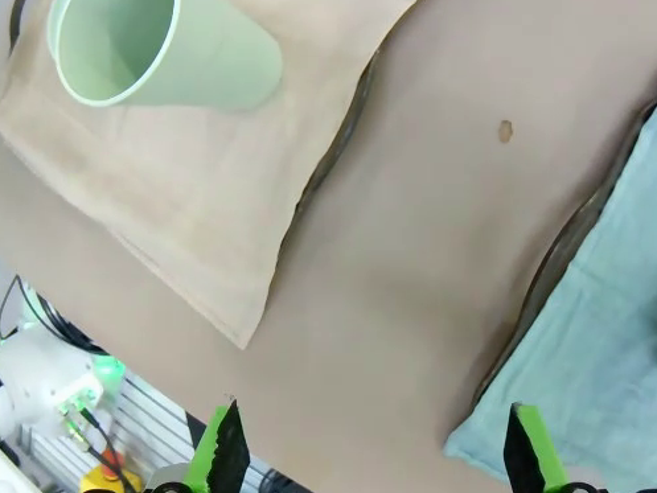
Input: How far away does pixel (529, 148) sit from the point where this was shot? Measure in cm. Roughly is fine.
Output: About 31 cm.
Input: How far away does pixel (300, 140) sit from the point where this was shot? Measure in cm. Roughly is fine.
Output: About 35 cm.
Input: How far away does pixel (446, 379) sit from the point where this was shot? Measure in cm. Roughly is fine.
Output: About 35 cm.
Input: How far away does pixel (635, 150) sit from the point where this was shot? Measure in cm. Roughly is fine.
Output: About 27 cm.
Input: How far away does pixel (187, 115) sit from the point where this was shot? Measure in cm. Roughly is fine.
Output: About 37 cm.
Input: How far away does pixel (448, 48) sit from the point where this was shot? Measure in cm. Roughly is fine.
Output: About 31 cm.
